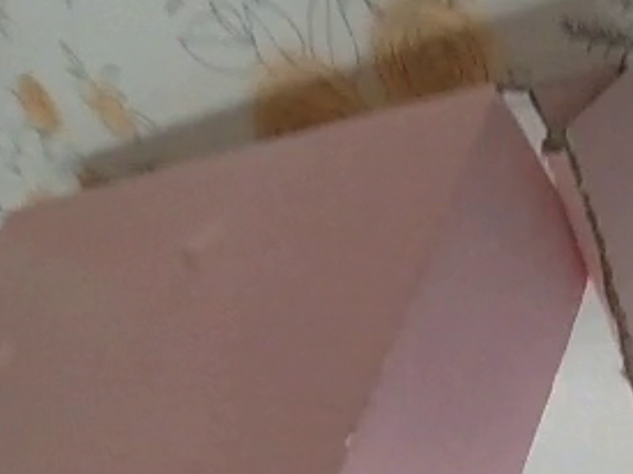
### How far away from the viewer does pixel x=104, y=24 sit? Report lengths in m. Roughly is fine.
0.25 m

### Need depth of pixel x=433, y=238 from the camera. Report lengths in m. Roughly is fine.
0.13 m

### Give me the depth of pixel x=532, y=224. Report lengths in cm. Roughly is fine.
15 cm

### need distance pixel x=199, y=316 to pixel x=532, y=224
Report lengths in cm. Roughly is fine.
6 cm

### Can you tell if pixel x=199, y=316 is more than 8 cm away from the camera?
Yes

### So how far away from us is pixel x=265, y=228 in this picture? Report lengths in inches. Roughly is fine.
6 in

